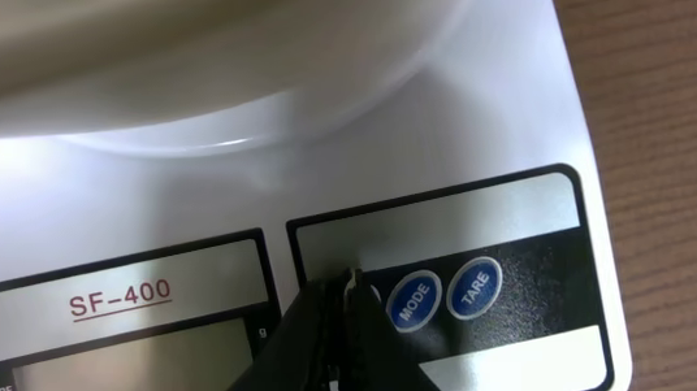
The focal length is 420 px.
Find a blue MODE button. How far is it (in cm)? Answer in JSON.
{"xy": [414, 302], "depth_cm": 9.5}
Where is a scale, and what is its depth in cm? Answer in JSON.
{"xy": [128, 263], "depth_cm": 9.4}
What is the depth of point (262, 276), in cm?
9.5
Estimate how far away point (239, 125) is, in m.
0.10
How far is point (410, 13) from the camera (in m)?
0.10
